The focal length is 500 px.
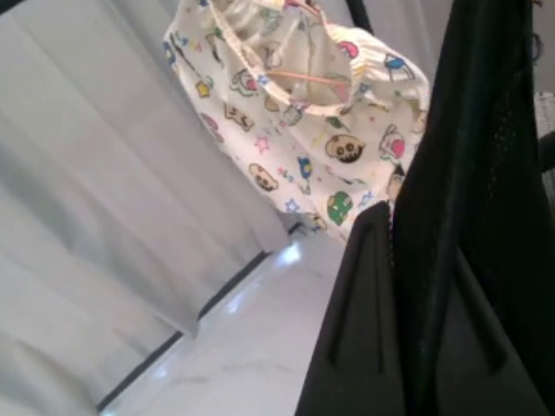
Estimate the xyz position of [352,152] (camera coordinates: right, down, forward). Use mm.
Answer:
(103, -74, 667)

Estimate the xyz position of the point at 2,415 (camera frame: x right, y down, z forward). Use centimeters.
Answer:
(-75.5, 57.8, 147.3)

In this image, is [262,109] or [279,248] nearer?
[262,109]

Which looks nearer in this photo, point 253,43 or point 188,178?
point 253,43

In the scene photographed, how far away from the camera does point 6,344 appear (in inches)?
55.55

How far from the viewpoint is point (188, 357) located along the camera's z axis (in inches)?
63.21

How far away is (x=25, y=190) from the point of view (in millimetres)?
1274

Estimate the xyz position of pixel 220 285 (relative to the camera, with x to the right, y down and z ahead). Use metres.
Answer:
(-0.181, 0.261, 1.706)

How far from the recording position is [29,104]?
3.966ft

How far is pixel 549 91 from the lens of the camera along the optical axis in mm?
1649

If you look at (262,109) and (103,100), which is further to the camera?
(103,100)

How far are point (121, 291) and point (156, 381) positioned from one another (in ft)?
1.029

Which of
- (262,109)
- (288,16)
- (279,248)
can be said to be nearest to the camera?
(288,16)

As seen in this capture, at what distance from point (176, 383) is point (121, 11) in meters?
1.040

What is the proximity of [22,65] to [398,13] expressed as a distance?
1.093 meters

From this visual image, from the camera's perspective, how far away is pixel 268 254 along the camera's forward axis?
174.7 centimetres

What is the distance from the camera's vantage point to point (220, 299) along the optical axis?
1.699 meters

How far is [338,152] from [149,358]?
48.14 inches

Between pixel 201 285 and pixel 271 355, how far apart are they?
0.361 meters

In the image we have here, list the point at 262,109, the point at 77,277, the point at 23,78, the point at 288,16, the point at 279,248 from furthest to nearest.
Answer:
the point at 279,248 → the point at 77,277 → the point at 23,78 → the point at 262,109 → the point at 288,16

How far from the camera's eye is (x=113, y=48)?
49.69 inches

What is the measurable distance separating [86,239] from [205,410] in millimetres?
580

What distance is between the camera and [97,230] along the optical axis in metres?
1.432
